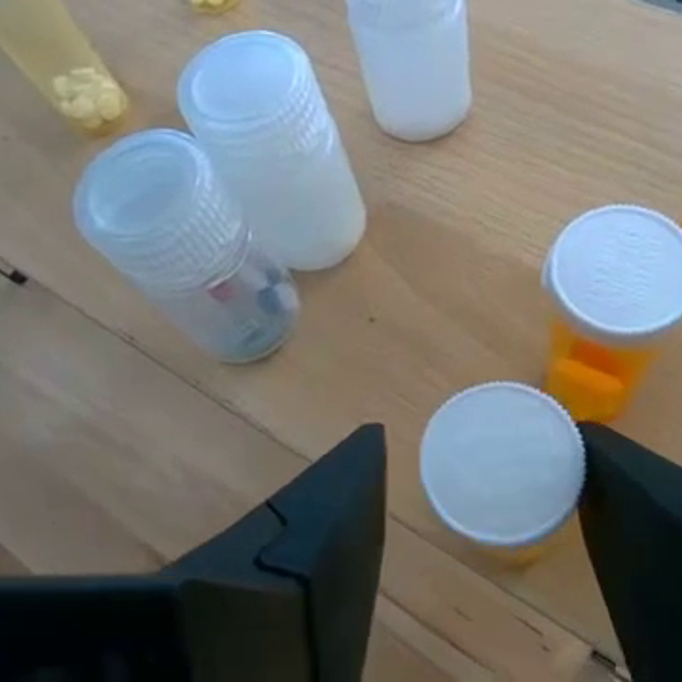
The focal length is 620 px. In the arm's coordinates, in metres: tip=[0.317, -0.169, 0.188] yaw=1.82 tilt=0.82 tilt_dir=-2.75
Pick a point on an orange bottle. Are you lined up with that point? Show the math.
Orange bottle: pixel (502, 465)
Where the gripper would land if lowered vertically: (490, 445)
Error right in the picture ~ 0.002 m
Error up in the picture ~ -0.008 m
Picture right, in the arm's axes = (cos(yaw), sin(yaw)) = (cos(1.82), sin(1.82)) = (-0.247, 0.969)
Picture up, in the arm's axes = (-sin(yaw), cos(yaw)) = (-0.969, -0.247)
Move = error right * picture right + error up * picture up = 0.002 * (-0.247, 0.969) + (-0.008) * (-0.969, -0.247) = (0.007, 0.004) m
New position = tip + move = (0.317, -0.169) + (0.007, 0.004) = (0.324, -0.165) m
Distance to move = sqrt(0.007**2 + 0.004**2) = 0.008 m
Lined up (within 0.02 m)? 0.008 < 0.02, so yes
